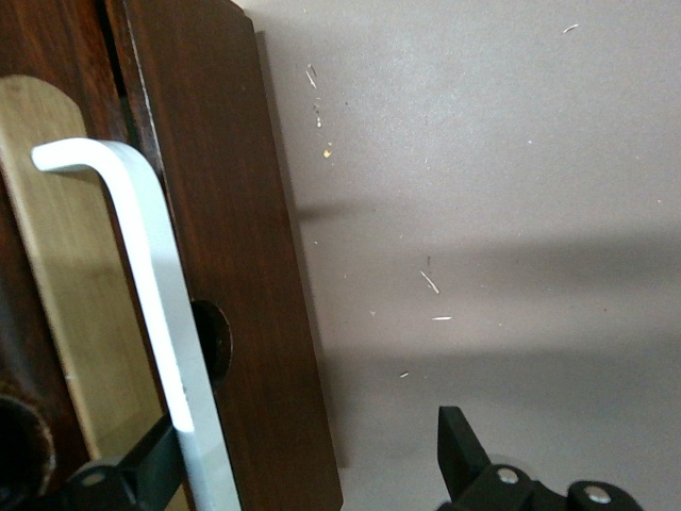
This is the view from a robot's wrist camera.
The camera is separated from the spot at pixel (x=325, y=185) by 258 mm.
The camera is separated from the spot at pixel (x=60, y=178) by 126 mm.
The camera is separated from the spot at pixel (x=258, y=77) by 244 mm.
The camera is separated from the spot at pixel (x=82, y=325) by 126 mm.
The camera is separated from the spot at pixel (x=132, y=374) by 140 mm.
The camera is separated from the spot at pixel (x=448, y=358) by 258 mm.
